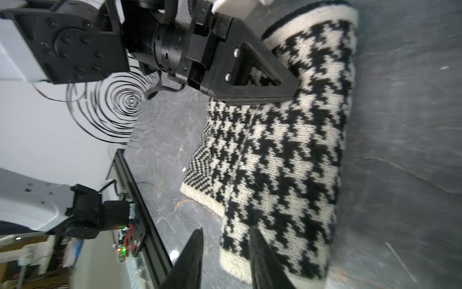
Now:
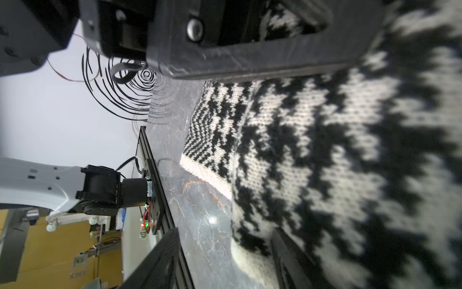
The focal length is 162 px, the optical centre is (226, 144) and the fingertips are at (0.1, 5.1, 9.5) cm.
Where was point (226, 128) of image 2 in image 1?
[223, 168]
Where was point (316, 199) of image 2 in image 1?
[282, 208]
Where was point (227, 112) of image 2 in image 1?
[225, 157]
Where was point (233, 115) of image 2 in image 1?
[230, 160]
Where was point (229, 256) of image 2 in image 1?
[219, 256]
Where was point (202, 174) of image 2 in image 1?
[202, 199]
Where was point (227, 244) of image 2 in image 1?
[219, 246]
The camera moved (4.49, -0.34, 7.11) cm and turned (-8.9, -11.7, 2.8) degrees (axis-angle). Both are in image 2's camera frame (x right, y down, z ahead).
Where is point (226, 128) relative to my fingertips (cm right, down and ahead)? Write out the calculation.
Match in image 1: (223, 168)
Lens distortion: small
With the camera's turn undone = (223, 168) rotated by (8.9, 11.7, -2.8) degrees = (257, 142)
Disparity in x = 257 - 226 = 31 px
Pixels from centre = 257 - 226 = 31 px
Depth = (focal length · move right - pixels from centre · move ahead) / disparity = (162 · 4.49 - 31 · 7.11) / 31 = (727.38 - 220.41) / 31 = 506.97 / 31 = 16.4 cm
Right of the camera ≈ -0.1 cm
Down from the camera ≈ -1.5 cm
From the fingertips = (right, down, depth) - fingertips = (-0.1, -1.5, 16.4) - (0.1, 5.1, 9.5) = (-0.2, -6.6, 6.9) cm
Between the fingers? no
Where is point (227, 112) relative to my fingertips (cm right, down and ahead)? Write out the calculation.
Match in image 1: (225, 157)
Lens distortion: small
With the camera's turn undone = (225, 157) rotated by (8.9, 11.7, -2.8) degrees = (259, 131)
Disparity in x = 259 - 227 = 32 px
Pixels from centre = 259 - 226 = 33 px
Depth = (focal length · move right - pixels from centre · move ahead) / disparity = (162 · 4.49 - 33 · 7.11) / 32 = (727.38 - 234.63) / 32 = 492.75 / 32 = 15.4 cm
Right of the camera ≈ 0.1 cm
Down from the camera ≈ -2.8 cm
From the fingertips = (right, down, depth) - fingertips = (0.1, -2.8, 15.4) - (0.1, 5.1, 9.5) = (0.0, -7.9, 5.9) cm
Between the fingers? no
